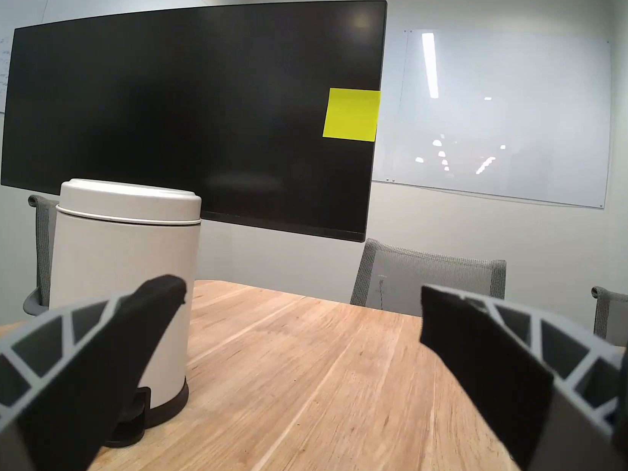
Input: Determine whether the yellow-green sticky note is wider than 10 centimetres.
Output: no
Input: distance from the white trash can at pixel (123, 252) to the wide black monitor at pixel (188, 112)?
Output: The actual distance between the white trash can and the wide black monitor is close to 31.0 centimetres.
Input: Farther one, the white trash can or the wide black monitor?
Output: In this photo, of the white trash can and the wide black monitor, the more distant one is the wide black monitor.
